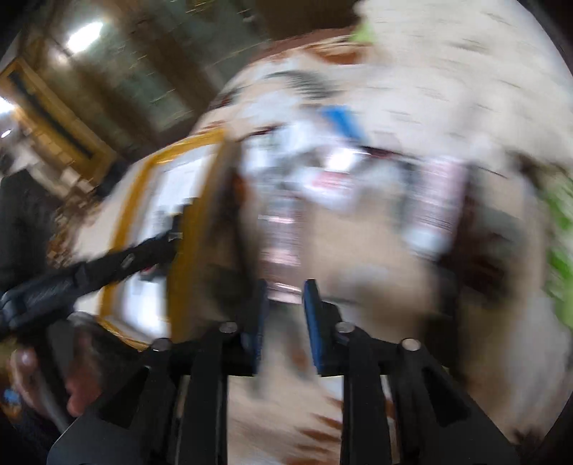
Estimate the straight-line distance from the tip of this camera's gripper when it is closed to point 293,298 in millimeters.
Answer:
52

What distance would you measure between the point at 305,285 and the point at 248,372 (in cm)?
5.5

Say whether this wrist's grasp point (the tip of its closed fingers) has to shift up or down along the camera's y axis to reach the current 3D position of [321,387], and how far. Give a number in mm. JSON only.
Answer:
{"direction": "down", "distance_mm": 80}

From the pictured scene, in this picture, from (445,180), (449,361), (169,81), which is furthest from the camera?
(169,81)

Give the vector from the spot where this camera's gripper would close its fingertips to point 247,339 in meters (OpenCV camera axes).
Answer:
(-0.015, 0.002, -0.055)

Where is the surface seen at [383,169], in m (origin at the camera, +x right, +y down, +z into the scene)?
(0.095, -0.063, 0.192)

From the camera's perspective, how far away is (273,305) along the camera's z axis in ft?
0.599

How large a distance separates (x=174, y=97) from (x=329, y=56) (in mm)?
1362

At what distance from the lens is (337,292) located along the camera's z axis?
165mm

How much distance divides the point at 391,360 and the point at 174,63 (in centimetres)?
155.1

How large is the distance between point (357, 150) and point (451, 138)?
9.5cm

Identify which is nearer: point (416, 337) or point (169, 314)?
point (416, 337)

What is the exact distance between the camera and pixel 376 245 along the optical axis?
167 mm

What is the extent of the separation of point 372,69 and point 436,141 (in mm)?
209

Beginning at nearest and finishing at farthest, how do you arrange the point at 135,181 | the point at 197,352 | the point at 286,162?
1. the point at 197,352
2. the point at 286,162
3. the point at 135,181

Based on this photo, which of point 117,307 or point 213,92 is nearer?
point 117,307

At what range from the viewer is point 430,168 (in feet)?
0.520

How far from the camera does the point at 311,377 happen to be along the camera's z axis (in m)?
0.144

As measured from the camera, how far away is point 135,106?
4.176 ft

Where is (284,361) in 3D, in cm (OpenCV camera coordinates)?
(0.0, 10.3, 15.7)

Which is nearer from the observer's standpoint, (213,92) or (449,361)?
(449,361)

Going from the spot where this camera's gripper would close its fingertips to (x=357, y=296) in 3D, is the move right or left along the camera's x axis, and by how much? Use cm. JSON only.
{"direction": "right", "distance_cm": 5.4}

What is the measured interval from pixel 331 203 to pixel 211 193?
0.465ft

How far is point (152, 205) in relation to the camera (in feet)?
1.102

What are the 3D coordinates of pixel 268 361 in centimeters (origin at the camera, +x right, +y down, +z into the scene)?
(-1.4, 10.5, 16.2)

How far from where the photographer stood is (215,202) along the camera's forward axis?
0.820ft

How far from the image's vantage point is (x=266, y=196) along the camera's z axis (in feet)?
0.783
